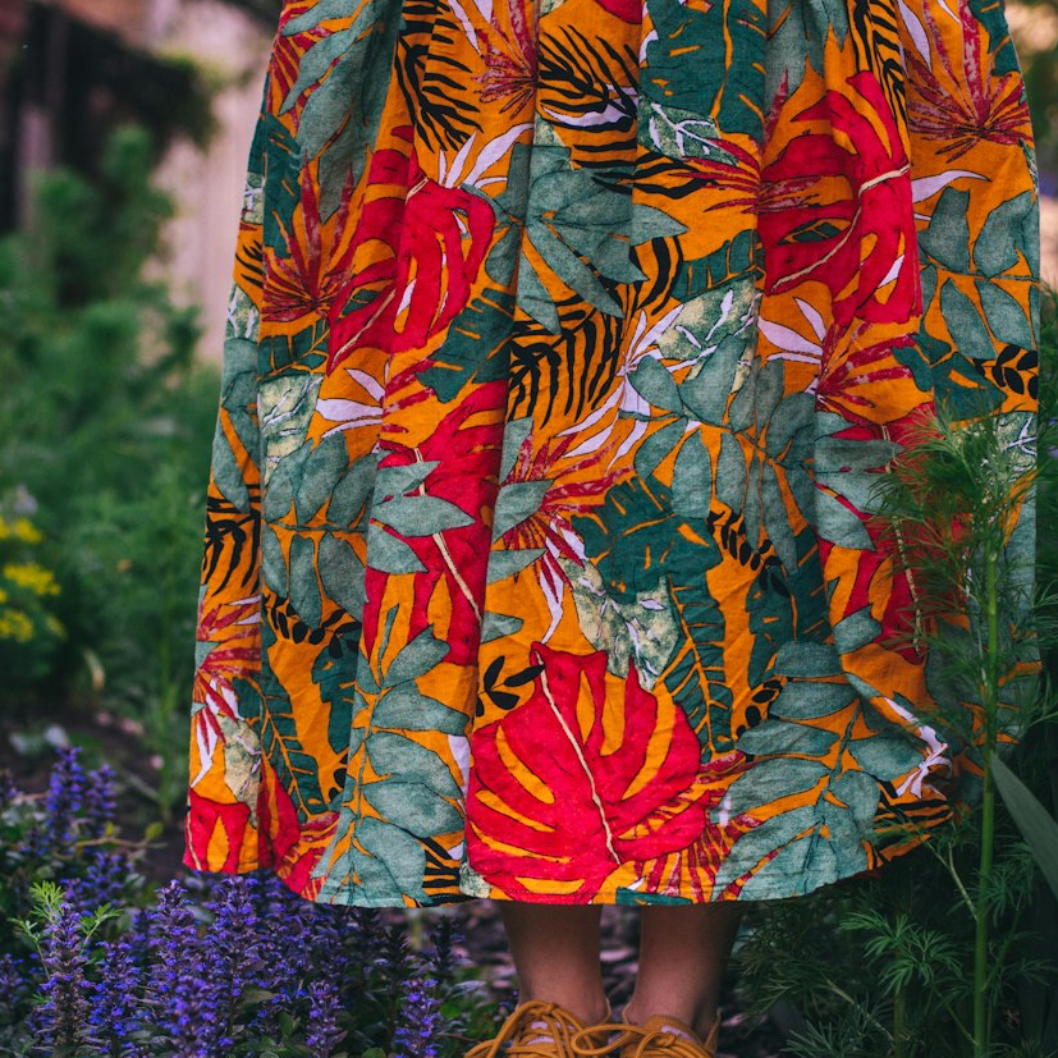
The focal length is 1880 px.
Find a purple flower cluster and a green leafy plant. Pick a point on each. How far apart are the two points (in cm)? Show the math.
Purple flower cluster: pixel (225, 999), depth ≈ 138.7 cm
Green leafy plant: pixel (970, 723), depth ≈ 131.4 cm
Offset in the image plane ≈ 56.7 cm
Depth offset = 138.7 − 131.4 = 7.3 cm
Total distance = √(offset in the image plane² + depth offset²) = √(56.7² + 7.3²) = 57.2 cm
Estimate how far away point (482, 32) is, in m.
1.309
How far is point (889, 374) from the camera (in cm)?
131.2
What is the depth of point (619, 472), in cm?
129.6
